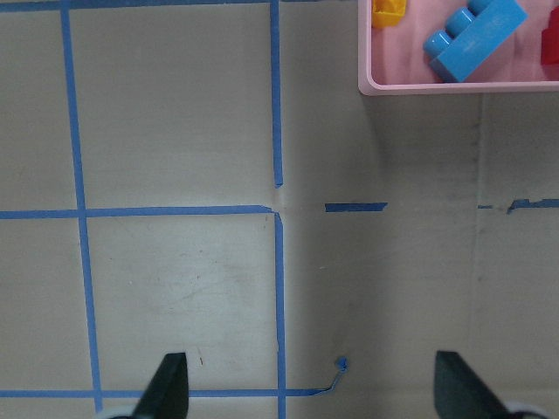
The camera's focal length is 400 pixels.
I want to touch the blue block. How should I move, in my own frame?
right 19 centimeters, up 22 centimeters, forward 29 centimeters
